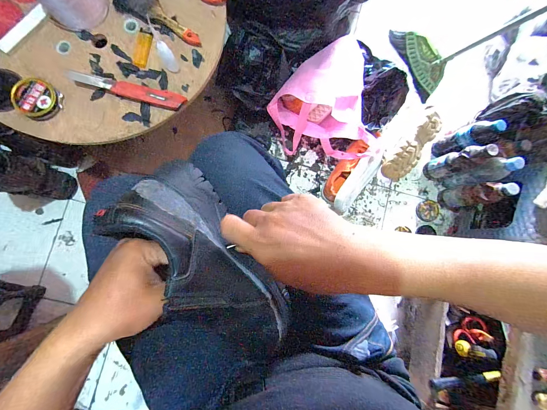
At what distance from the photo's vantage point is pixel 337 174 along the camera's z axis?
2.637 ft

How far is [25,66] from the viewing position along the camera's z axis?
488mm

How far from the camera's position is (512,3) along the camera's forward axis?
2.872ft

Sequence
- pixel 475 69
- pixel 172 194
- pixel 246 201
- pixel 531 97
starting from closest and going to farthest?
pixel 172 194, pixel 246 201, pixel 531 97, pixel 475 69

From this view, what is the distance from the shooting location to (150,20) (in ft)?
1.636

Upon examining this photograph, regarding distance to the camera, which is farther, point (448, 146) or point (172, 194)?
point (448, 146)

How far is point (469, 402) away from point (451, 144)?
69.7 centimetres

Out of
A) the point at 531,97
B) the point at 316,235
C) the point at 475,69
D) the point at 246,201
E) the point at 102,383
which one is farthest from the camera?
the point at 475,69

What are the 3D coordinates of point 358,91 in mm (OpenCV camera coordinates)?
(270, -363, 813)

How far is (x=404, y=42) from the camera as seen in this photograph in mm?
897

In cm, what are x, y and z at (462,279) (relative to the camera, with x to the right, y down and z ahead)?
(36.5, 14.4, 49.2)

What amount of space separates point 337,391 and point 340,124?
0.710 meters

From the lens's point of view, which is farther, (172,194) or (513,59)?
(513,59)

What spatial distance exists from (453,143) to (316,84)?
0.474 meters

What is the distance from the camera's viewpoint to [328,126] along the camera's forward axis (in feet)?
2.761

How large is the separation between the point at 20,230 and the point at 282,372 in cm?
93.0

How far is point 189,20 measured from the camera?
20.40 inches

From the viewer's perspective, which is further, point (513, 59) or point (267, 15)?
point (513, 59)

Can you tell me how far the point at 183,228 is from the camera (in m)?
0.257

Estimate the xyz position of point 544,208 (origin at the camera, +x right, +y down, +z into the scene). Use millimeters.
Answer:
(684, 9, 644)

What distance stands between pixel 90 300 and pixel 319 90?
2.357 ft

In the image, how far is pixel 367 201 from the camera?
0.879 meters

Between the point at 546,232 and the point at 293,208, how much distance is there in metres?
0.783
